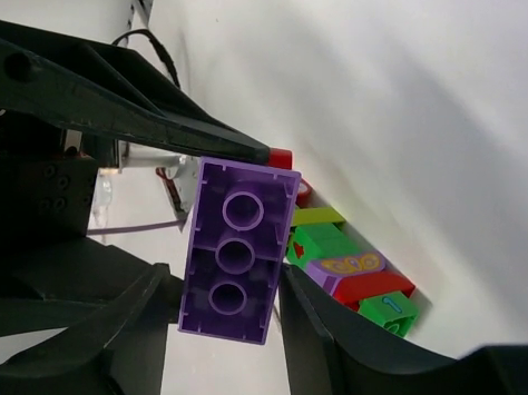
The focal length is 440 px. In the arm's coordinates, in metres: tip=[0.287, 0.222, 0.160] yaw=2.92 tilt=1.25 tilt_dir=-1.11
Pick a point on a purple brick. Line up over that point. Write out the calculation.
Purple brick: at (235, 248)
Going straight down, the gripper lands at: (228, 273)
Gap right in the picture ~ 0.002 m
Gap up in the picture ~ 0.009 m
Picture right, in the arm's axes = (cos(yaw), sin(yaw)) = (cos(2.92), sin(2.92)) = (-0.976, 0.220)
Picture up, in the arm's axes = (-sin(yaw), cos(yaw)) = (-0.220, -0.976)
Move = gap right * picture right + gap up * picture up = 0.002 * (-0.976, 0.220) + 0.009 * (-0.220, -0.976) = (-0.004, -0.008) m
Target = tip + move = (0.287, 0.222) + (-0.004, -0.008) = (0.283, 0.214) m
Length of the move = sqrt((-0.004)**2 + (-0.008)**2) = 0.009 m
Lined up already (within 0.02 m)? 0.009 < 0.02, so yes
